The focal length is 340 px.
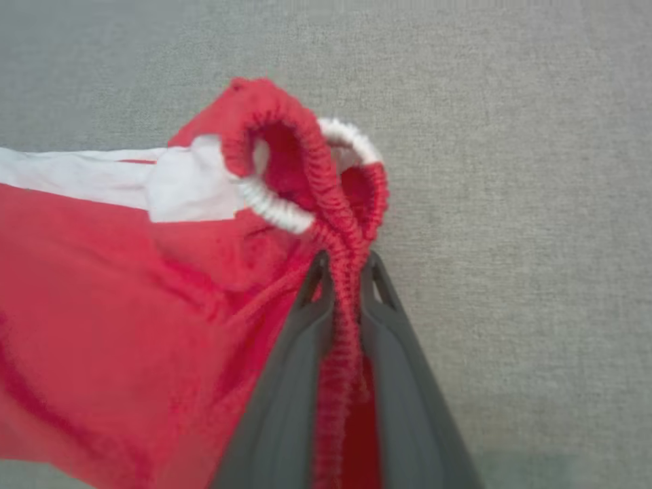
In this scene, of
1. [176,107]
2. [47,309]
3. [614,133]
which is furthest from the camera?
[176,107]

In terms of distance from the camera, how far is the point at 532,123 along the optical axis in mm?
156

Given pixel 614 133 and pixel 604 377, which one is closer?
pixel 604 377

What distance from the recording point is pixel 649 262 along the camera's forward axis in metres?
0.130

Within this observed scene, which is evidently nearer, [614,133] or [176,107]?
[614,133]

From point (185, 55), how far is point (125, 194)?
0.101 metres

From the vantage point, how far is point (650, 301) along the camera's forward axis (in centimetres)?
12.7

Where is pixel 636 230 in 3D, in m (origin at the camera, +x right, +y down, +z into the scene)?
(0.138, -0.006, 0.134)

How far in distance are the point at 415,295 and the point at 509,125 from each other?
0.097 metres

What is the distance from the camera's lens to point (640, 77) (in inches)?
6.02

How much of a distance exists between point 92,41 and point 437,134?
245mm

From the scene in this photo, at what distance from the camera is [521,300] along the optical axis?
0.136 meters

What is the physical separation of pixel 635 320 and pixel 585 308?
0.069 feet

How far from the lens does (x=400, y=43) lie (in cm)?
18.3

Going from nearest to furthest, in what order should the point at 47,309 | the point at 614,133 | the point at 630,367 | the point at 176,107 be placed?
the point at 630,367 < the point at 614,133 < the point at 47,309 < the point at 176,107

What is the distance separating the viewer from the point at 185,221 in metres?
0.127

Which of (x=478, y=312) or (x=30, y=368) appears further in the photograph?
(x=30, y=368)

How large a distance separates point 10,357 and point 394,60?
24.8cm

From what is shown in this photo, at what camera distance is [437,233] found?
0.490 feet

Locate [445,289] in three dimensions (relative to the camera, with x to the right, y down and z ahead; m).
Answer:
(0.053, 0.020, 0.143)

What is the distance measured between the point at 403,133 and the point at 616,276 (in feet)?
0.380

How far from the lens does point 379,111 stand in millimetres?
171

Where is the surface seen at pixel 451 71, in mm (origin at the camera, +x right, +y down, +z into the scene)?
(67, -93, 171)
